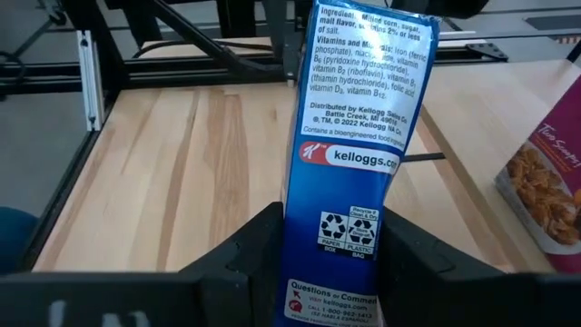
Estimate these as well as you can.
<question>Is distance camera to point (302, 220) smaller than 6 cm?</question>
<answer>No.</answer>
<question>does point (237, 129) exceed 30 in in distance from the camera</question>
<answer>No.</answer>
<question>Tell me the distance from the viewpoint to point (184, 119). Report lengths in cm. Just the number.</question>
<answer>48.4</answer>
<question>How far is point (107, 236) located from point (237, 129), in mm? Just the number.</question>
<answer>229</answer>
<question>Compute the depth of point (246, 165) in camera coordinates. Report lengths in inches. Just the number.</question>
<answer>16.5</answer>
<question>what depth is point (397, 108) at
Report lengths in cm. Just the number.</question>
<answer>8.2</answer>
